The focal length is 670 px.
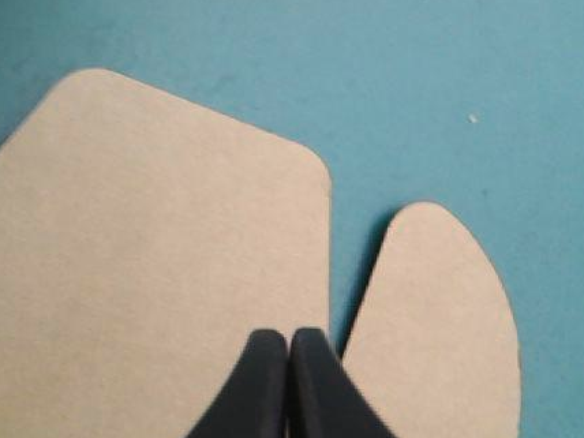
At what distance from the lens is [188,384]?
0.288m

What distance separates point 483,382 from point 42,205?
22.2cm

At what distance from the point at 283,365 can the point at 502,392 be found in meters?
0.265

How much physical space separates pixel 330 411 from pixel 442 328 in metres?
0.252

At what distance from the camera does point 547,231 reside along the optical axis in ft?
1.175

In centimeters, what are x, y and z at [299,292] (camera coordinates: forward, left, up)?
(30.8, -0.3, -3.4)

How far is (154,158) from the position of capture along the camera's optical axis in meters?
0.292

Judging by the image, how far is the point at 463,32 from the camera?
35.4 centimetres

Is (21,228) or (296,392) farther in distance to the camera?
(21,228)

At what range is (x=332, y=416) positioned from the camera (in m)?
0.089

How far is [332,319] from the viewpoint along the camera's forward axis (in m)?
0.313

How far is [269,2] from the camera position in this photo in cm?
31.7

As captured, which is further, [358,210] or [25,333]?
[358,210]

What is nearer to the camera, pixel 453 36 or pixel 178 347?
pixel 178 347

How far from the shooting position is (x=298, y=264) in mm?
310

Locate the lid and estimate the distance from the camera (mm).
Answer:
(115,314), 280 mm

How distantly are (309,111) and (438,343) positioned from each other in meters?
0.128

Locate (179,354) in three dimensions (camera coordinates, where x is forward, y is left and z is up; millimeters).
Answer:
(288, 48, -57)
